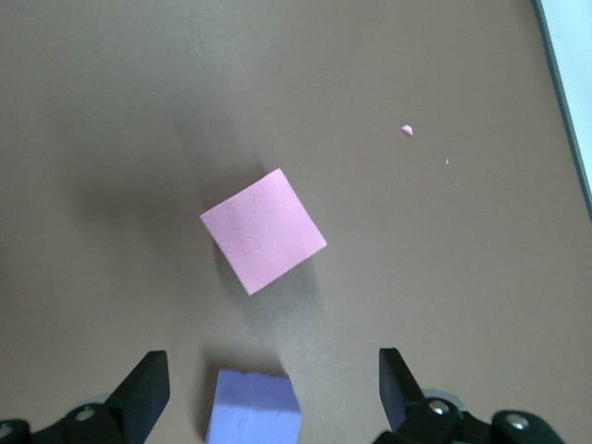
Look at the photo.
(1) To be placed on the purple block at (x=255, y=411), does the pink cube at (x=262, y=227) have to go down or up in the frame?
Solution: Down.
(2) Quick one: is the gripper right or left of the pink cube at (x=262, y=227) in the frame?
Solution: Right.
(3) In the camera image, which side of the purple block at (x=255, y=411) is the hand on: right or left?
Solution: Right.
